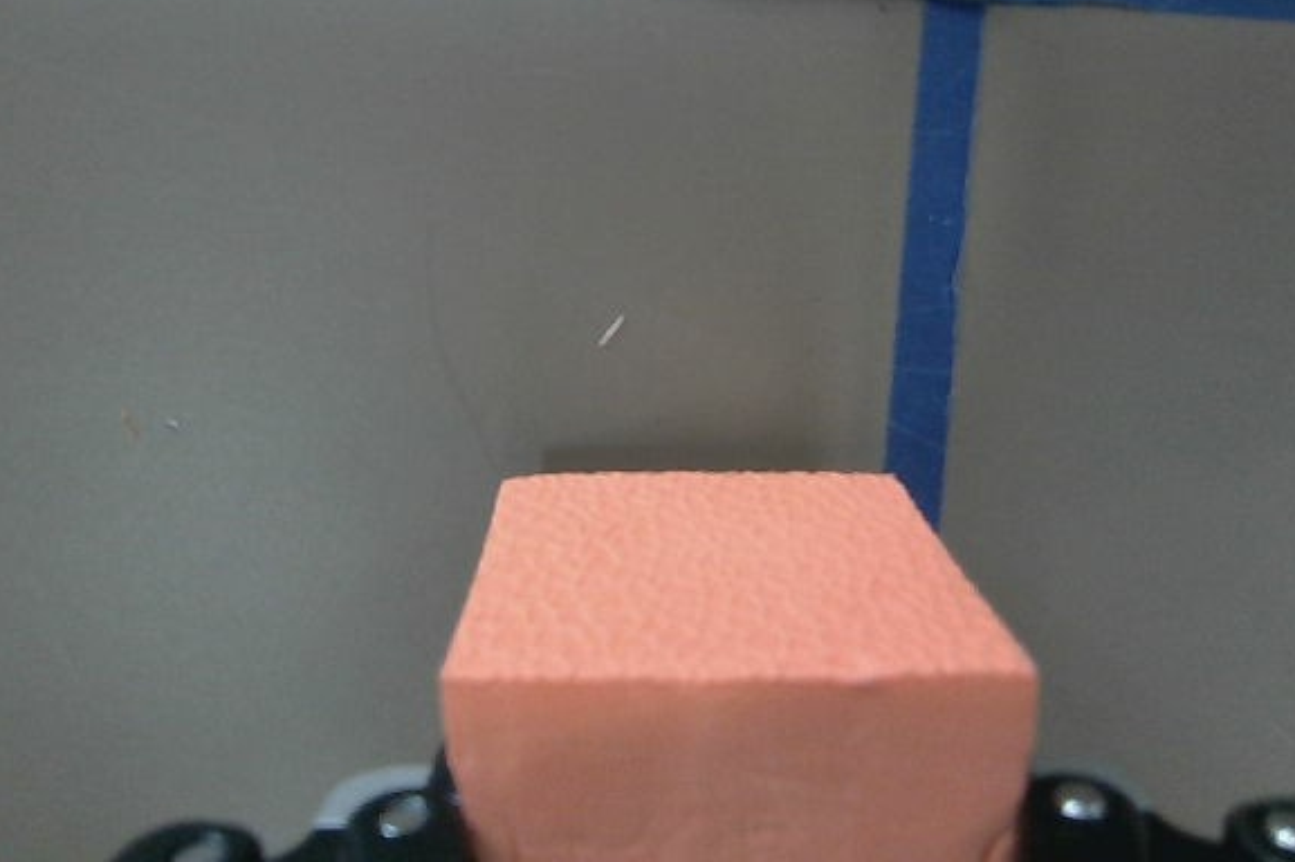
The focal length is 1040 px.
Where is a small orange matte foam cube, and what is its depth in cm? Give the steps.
Pixel: (705, 665)
Endpoints: (445, 667), (1033, 667)
Size in pixels = 1033 - 445 = 588 px
Physical size ≈ 6.5 cm
Depth = focal length * physical size / size in pixels = 1040 * 6.5 / 588 = 11.5 cm
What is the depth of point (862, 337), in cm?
16.9
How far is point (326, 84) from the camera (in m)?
0.168
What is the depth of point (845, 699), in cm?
11.0
